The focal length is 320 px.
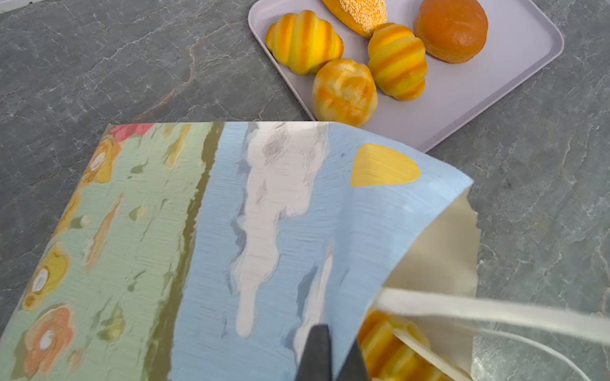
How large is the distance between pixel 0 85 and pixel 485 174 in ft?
1.828

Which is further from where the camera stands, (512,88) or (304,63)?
(512,88)

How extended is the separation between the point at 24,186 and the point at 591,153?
0.655 metres

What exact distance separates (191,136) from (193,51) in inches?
9.18

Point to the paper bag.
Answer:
(208, 257)

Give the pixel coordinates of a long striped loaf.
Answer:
[410, 368]

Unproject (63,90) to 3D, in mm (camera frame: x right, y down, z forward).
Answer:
(-267, -106, 368)

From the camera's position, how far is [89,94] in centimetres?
36.9

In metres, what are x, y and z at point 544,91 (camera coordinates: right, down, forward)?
(0.329, -0.128, 0.410)

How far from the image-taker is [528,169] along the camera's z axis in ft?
1.243

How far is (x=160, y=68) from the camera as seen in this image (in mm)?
382

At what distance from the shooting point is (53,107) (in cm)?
36.3

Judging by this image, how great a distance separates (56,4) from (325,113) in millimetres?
355

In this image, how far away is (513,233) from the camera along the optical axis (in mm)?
357

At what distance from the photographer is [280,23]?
14.31 inches

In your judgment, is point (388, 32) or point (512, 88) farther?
point (512, 88)

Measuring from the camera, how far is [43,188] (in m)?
0.341

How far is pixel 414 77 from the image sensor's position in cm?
35.6
